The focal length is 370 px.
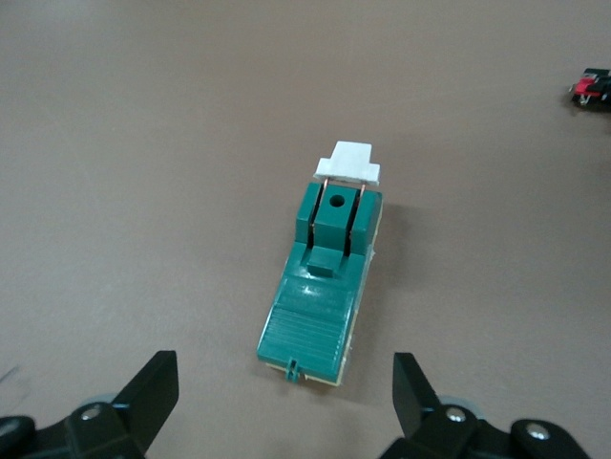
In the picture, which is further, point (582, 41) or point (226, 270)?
point (582, 41)

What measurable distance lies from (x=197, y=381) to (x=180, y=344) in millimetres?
25

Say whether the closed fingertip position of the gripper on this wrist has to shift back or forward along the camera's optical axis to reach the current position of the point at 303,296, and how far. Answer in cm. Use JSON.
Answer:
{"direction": "forward", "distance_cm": 3.7}

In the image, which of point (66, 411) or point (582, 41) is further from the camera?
point (582, 41)

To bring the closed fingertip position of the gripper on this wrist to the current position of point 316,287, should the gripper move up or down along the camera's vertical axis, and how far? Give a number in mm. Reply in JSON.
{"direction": "up", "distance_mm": 33}

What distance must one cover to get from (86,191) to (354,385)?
0.260m

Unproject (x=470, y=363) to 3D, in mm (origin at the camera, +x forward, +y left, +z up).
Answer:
(202, -89, -71)

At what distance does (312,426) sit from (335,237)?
10.1 cm

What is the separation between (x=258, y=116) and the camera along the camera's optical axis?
327 mm

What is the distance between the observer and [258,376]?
0.211 m

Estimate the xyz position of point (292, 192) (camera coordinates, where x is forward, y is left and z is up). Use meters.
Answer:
(0.278, 0.012, 0.031)

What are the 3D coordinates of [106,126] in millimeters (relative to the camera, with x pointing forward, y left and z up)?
(345, 190, 100)

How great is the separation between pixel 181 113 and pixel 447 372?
0.995 ft

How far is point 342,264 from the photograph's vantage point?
0.685 feet

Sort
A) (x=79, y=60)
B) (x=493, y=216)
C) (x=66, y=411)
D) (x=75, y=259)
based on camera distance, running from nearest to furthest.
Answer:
(x=66, y=411), (x=493, y=216), (x=75, y=259), (x=79, y=60)

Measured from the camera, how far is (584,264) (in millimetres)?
223

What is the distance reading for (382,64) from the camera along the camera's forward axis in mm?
344

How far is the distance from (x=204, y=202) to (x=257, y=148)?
2.50 inches

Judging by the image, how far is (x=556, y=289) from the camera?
21.8 centimetres

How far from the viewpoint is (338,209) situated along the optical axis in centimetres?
20.8

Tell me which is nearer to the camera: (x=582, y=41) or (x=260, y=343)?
(x=260, y=343)

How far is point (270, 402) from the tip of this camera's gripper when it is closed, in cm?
5.1

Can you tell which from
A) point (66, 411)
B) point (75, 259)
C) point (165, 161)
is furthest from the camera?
point (165, 161)

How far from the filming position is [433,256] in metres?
0.238

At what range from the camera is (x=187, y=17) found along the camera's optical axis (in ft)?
1.416

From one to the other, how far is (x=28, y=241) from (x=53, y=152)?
0.096 meters

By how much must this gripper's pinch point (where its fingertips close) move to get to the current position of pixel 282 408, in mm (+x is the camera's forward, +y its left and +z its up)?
(36, 4, -33)
